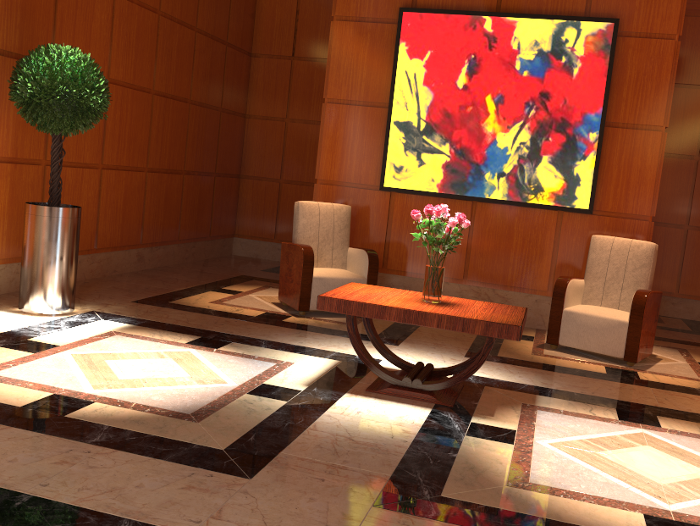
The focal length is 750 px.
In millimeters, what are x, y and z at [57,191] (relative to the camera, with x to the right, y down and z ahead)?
(-2161, -532, 5568)

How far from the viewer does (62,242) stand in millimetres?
5492

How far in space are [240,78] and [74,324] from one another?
5237 millimetres

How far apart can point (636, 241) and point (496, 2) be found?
100 inches

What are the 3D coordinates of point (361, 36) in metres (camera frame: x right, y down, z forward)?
(0.12, -2.19, 7.25)

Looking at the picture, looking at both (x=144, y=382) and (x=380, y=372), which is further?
(x=380, y=372)

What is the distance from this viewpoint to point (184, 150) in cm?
851

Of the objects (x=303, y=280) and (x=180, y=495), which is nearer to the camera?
(x=180, y=495)

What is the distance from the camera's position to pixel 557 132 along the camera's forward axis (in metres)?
6.77

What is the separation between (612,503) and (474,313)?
140cm

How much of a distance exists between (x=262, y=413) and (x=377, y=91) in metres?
4.27

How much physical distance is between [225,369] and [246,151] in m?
5.90

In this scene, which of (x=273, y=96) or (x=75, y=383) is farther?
(x=273, y=96)

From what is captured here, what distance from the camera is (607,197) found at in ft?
22.2

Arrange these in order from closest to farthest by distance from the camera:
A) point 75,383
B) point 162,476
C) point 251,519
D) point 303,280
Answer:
1. point 251,519
2. point 162,476
3. point 75,383
4. point 303,280

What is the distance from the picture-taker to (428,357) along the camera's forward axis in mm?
5436

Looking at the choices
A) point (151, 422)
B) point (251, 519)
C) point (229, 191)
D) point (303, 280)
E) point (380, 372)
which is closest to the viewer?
point (251, 519)

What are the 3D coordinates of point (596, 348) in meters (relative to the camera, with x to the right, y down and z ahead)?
(1.96, 0.68, 5.95)

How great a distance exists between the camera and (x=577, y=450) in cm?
375

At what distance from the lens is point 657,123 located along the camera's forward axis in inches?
260

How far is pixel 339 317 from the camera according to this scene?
659 centimetres

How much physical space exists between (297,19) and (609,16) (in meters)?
4.40

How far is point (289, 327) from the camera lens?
19.5ft
